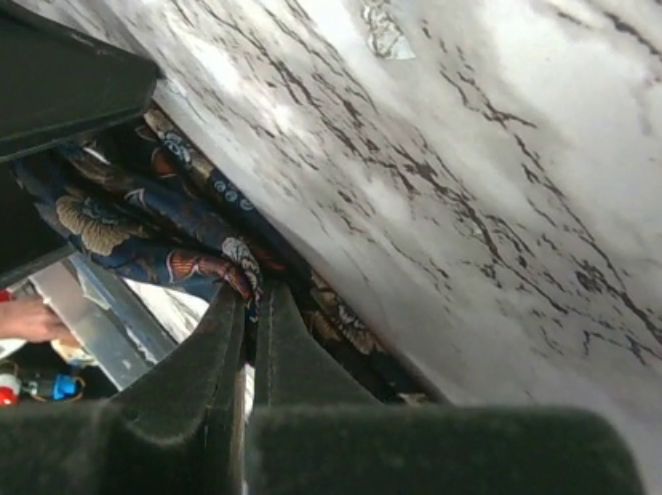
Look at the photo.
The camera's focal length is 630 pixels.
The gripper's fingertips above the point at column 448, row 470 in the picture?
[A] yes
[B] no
A
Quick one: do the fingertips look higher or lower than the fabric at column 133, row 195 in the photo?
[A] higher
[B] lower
B
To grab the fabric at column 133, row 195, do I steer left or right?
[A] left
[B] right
A
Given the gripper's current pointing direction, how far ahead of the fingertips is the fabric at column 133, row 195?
0.7 in
